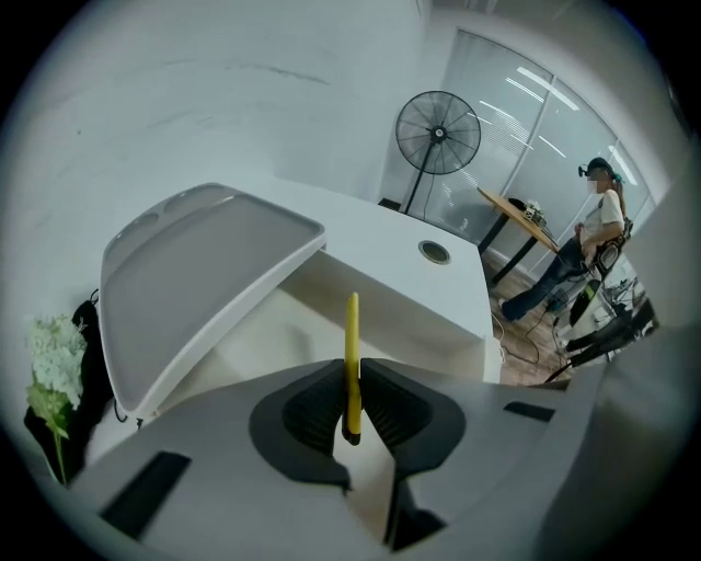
> Estimate depth: the point at (458, 219).
Approx. 193.9 centimeters.
> Judging from the image, how far is the point at (463, 212) from the yellow stick seen at (352, 328)?
Approx. 246.5 centimeters.
> What depth would a depth sensor at the camera report for the yellow stick seen at (352, 328)?
Approx. 11.3 centimeters.
> Checking: how far is the point at (458, 219) from the point at (263, 222)?
Approx. 249.2 centimeters.
